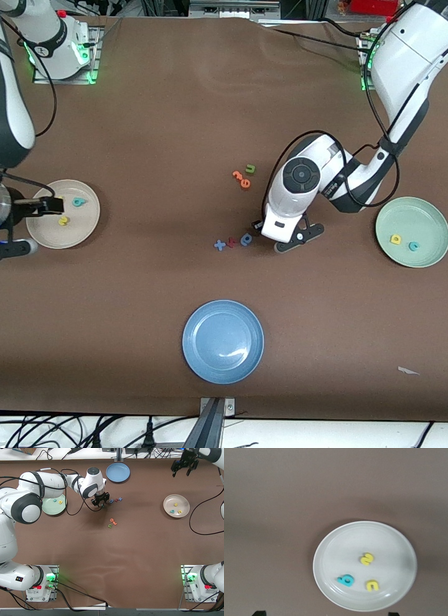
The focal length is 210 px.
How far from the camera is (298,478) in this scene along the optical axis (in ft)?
1.239

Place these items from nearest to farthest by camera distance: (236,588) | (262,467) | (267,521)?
(262,467) < (267,521) < (236,588)

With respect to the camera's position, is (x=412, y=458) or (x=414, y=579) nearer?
(x=412, y=458)

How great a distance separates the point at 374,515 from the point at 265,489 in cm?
20.9

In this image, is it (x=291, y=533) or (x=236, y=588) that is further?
(x=236, y=588)

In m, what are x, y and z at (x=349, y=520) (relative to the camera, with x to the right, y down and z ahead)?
(0.026, -0.021, 0.393)

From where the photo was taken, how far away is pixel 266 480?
384 millimetres

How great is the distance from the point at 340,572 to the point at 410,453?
10.15 inches

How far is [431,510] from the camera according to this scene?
37.3 cm

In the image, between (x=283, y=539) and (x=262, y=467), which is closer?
(x=262, y=467)

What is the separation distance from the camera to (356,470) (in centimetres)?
36.4

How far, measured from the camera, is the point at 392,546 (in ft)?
1.290

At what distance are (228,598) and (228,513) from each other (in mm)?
208

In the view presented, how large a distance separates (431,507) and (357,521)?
14.0 cm

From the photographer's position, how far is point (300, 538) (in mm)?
415

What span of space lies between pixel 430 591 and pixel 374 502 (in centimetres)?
23.1

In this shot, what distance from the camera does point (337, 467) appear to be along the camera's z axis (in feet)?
1.198

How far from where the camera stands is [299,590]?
1.497ft

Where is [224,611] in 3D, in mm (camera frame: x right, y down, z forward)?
(-269, 191, 494)

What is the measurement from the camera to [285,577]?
44.8cm

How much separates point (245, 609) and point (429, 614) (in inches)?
16.91

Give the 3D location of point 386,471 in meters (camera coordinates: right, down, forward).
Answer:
(0.088, -0.106, 0.359)

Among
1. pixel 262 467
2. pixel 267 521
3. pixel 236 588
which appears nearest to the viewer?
pixel 262 467
